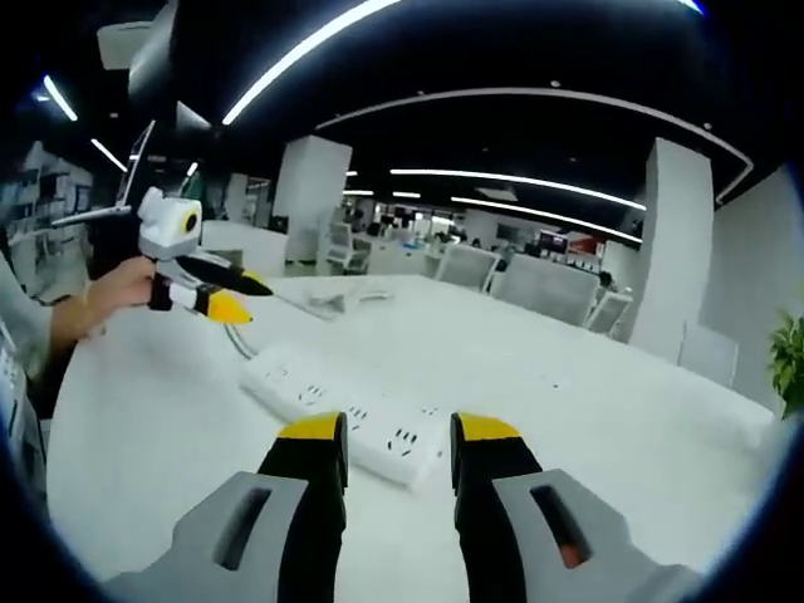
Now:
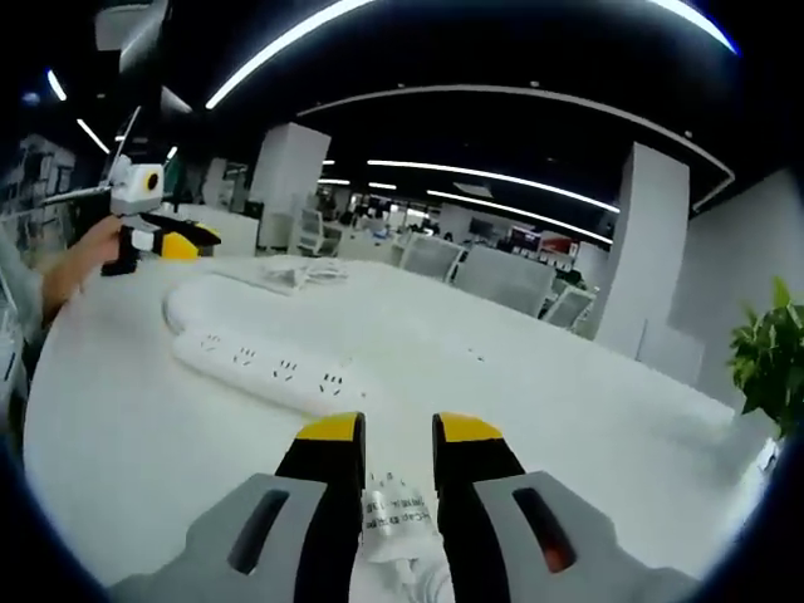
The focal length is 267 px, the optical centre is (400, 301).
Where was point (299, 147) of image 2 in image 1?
[321, 160]
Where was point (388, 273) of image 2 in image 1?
[433, 289]
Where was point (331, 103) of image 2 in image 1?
[349, 114]
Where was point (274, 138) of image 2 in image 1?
[294, 152]
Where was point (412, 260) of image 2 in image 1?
[449, 271]
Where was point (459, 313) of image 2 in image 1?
[514, 331]
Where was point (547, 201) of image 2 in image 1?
[572, 202]
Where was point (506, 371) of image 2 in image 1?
[578, 395]
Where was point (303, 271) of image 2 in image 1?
[351, 296]
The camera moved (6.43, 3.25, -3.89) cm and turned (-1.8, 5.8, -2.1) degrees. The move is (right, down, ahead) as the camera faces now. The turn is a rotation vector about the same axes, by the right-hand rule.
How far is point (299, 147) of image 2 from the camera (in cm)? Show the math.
Same point in image 1: (321, 160)
Lens distortion: too large to triangulate
Estimated depth ≈ 402.2 cm
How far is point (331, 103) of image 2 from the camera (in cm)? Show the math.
Same point in image 1: (349, 114)
Lens distortion: too large to triangulate
Estimated depth ≈ 307.3 cm
